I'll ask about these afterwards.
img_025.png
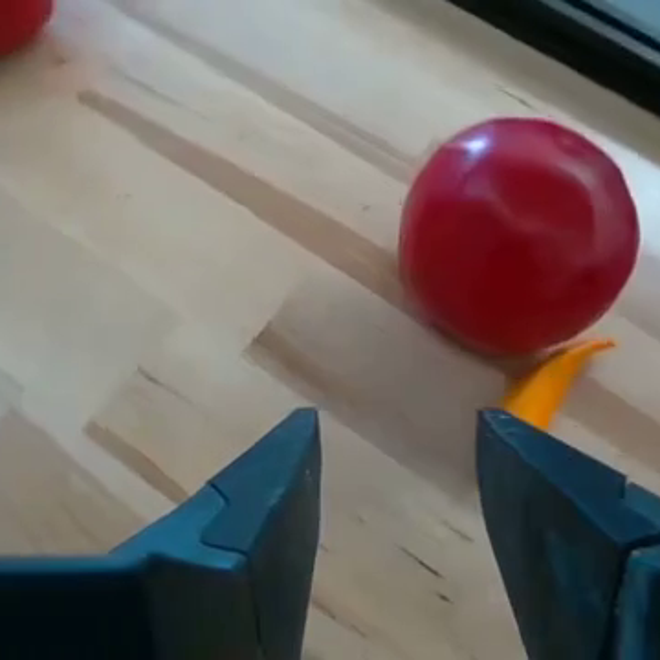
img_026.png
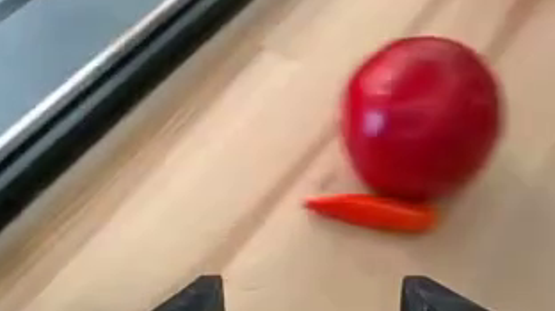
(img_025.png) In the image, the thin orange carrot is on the right.
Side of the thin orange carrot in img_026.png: right.
